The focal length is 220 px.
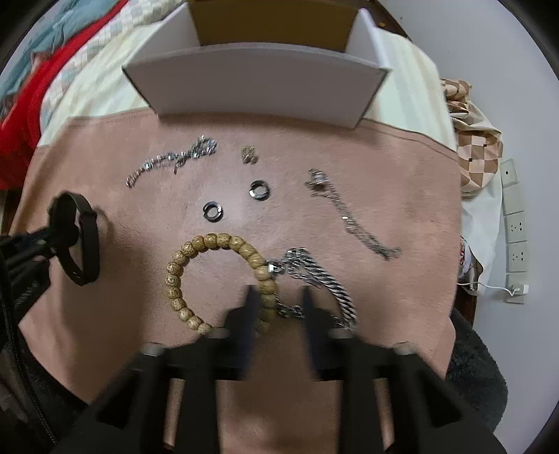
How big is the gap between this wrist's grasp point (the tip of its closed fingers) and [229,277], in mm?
38

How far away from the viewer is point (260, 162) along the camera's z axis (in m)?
0.15

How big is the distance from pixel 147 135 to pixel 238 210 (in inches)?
4.71

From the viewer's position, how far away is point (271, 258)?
145 millimetres

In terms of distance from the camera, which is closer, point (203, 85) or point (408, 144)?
point (203, 85)

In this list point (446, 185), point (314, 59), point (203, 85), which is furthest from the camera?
point (446, 185)

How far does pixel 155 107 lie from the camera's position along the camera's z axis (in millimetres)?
149

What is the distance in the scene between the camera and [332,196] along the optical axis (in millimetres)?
152

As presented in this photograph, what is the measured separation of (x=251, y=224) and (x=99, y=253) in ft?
0.47

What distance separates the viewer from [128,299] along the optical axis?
13.8 cm

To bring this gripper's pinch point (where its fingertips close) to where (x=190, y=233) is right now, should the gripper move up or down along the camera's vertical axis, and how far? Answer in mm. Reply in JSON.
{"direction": "up", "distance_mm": 39}

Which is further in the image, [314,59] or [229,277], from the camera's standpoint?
[229,277]

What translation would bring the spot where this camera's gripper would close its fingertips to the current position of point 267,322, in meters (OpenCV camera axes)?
(-0.008, 0.020, 0.005)

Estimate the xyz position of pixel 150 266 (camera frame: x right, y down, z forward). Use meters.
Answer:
(-0.096, 0.023, 0.142)

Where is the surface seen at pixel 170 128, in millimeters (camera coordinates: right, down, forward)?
(-96, -97, 158)

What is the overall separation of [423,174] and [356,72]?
110mm

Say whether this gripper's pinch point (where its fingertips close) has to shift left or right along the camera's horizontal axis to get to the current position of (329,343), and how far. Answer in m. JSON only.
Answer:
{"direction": "right", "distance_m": 0.018}

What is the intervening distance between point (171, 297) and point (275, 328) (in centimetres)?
7.7

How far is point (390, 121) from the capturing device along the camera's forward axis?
16.3cm

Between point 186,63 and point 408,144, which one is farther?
point 408,144

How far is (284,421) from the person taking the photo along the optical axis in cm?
12.8

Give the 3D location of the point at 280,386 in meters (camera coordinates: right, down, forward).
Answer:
(0.002, 0.112, 0.133)

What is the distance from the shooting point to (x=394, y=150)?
159 millimetres

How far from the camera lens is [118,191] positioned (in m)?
0.15

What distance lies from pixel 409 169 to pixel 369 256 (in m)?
0.09

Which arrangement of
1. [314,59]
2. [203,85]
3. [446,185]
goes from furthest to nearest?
[446,185]
[203,85]
[314,59]

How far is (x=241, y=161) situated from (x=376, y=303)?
0.15m
